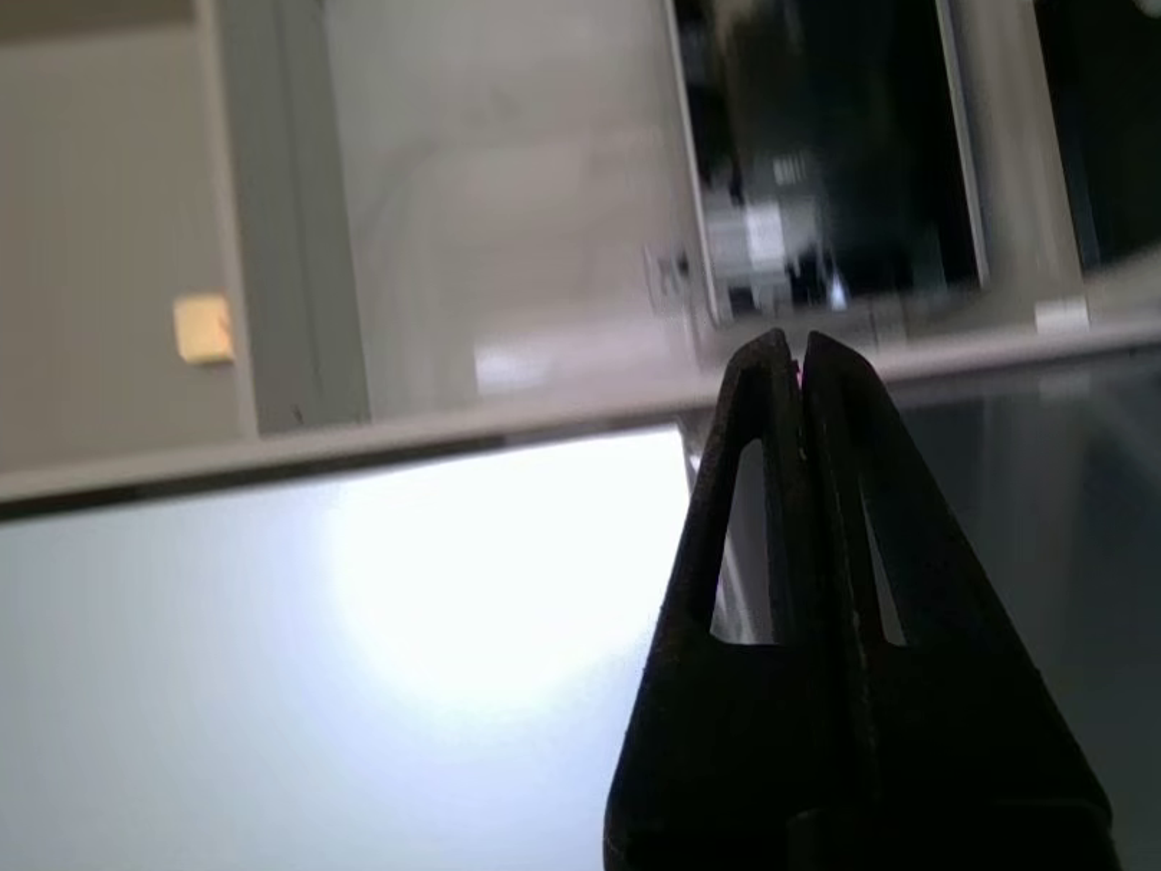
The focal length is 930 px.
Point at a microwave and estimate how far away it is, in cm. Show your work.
Location: (839, 222)
Edges: (681, 102), (956, 63)
Size in the image = sqrt((956 - 681)^2 + (102 - 63)^2) = 278 px
Actual size: about 26.8 cm
Distance from the camera = focal length * actual size / size in the image = 930 * 26.8 / 278 = 89.7 cm
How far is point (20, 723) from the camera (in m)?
0.600
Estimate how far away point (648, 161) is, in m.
1.353
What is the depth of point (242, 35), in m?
1.033
